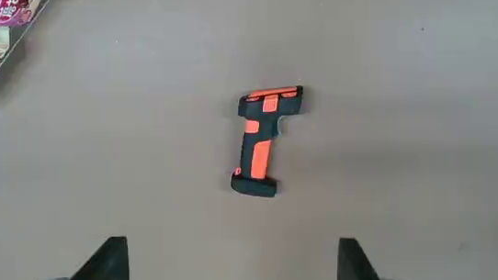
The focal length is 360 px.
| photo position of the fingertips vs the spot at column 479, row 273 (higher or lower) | Higher. |
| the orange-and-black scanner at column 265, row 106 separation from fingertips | 42.3 cm. |
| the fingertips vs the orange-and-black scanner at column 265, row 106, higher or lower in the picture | Lower. |
